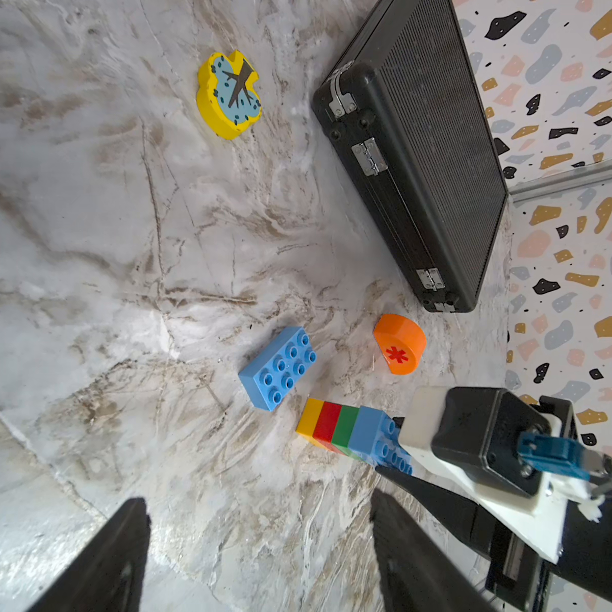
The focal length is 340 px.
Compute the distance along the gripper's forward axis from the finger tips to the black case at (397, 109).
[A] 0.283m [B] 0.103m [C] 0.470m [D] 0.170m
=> [A]
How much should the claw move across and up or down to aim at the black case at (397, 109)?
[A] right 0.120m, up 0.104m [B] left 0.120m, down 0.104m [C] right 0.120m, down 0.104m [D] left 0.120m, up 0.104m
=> [A]
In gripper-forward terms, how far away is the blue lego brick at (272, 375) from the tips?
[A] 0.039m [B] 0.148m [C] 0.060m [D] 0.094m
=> [B]
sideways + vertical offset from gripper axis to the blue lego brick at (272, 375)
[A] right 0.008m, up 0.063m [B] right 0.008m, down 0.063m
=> [B]
